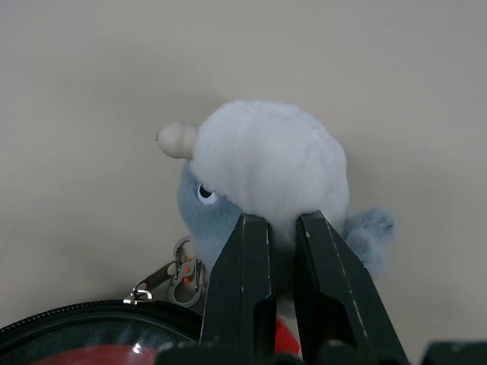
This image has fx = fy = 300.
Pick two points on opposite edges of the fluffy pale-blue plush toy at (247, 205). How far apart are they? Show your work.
Physical span ≈ 5.9 cm
Endpoints: (186, 225), (346, 175)
Apparent span = √((346 - 186)² + (225 - 175)²) = 168 px
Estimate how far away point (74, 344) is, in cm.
12.8
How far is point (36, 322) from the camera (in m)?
0.127
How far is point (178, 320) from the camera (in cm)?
12.7
